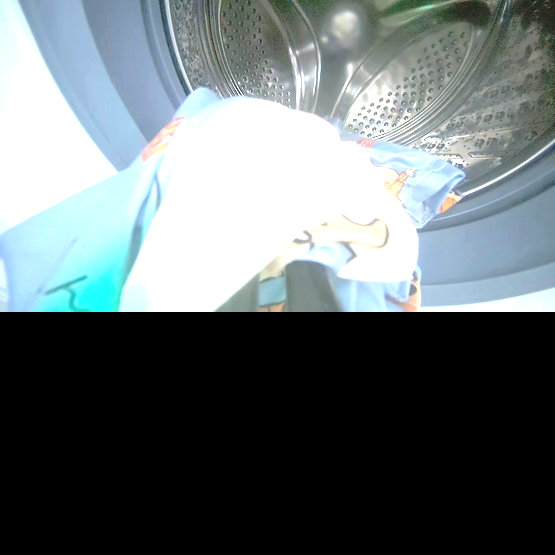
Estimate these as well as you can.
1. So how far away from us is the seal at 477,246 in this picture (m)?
0.140
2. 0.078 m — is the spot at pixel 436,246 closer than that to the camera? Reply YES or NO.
NO
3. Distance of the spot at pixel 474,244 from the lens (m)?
0.142
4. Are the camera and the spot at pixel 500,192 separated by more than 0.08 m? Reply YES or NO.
YES
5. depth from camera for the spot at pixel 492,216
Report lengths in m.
0.146
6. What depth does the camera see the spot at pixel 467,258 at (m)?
0.139
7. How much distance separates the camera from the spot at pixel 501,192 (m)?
0.154
